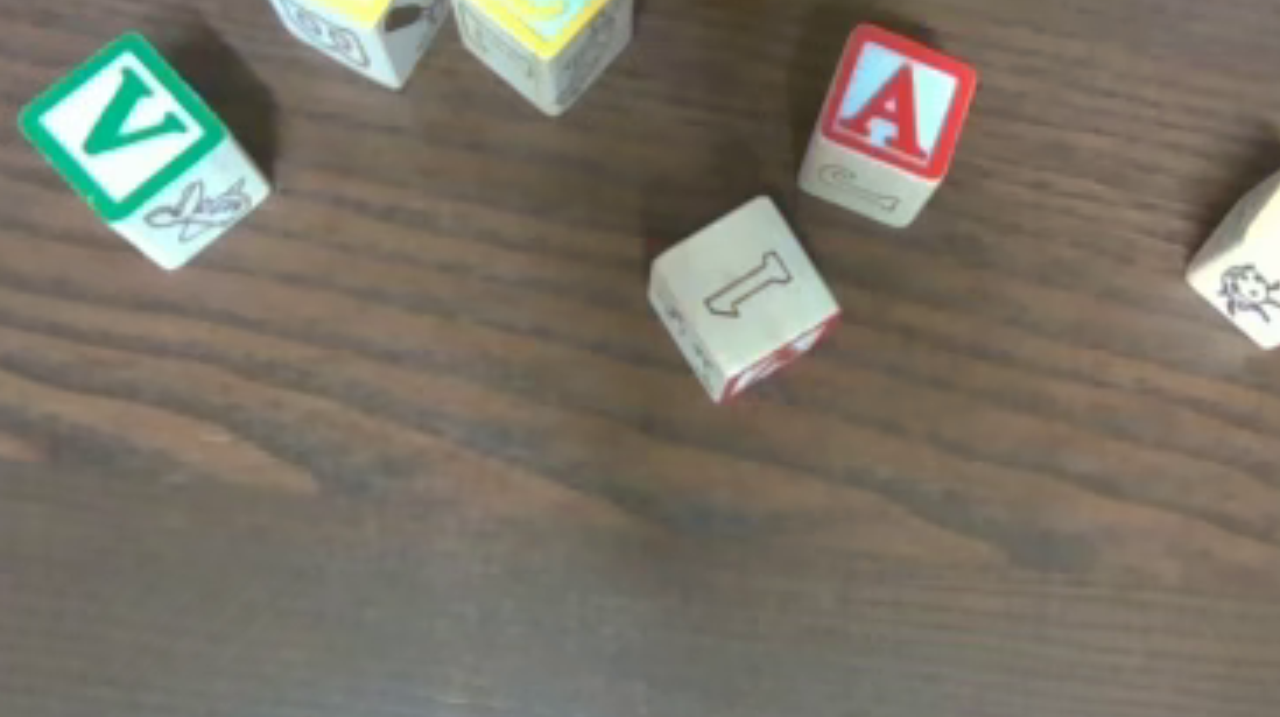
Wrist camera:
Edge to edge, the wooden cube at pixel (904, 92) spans 3 cm.
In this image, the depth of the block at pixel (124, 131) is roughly 23 cm.
